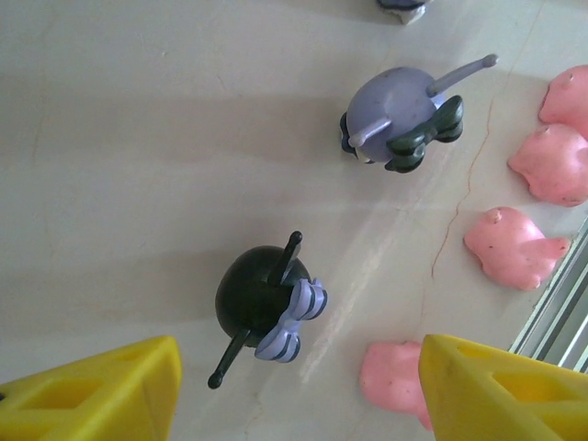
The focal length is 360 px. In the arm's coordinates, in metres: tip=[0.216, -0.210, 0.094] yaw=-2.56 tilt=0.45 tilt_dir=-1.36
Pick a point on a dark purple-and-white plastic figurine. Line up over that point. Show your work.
Dark purple-and-white plastic figurine: pixel (268, 293)
Going straight down, the gripper lands at: (288, 326)
Error right in the image ≈ -0.005 m
Error up in the image ≈ 0.011 m
Image right, in the arm's axes = (cos(yaw), sin(yaw)) = (cos(-2.56), sin(-2.56)) = (-0.836, -0.549)
Image up, in the arm's axes = (-sin(yaw), cos(yaw)) = (0.549, -0.836)
Move = error right × image right + error up × image up = -0.005 × (-0.836, -0.549) + 0.011 × (0.549, -0.836) = (0.010, -0.006) m
Target = tip + move = (0.216, -0.210) + (0.010, -0.006) = (0.226, -0.216) m
Distance to move = √(0.010² + (-0.006)²) = 0.012 m
Already lined up (within 0.02 m)? 0.012 < 0.02, so yes
